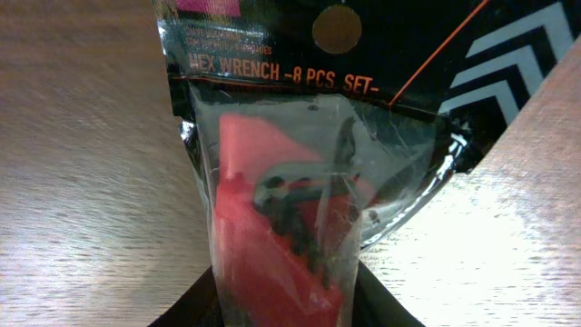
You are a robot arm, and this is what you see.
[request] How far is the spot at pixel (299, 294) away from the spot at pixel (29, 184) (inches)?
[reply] Looks like 3.8 inches.
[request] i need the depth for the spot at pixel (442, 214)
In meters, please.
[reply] Estimated at 0.093 meters.
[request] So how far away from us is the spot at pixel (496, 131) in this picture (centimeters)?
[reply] 8.0 centimeters from the camera.
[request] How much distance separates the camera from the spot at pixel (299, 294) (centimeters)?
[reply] 6.5 centimeters.
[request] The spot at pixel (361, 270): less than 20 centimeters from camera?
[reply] Yes.
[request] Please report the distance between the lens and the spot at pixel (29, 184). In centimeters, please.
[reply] Estimated at 9.6 centimeters.
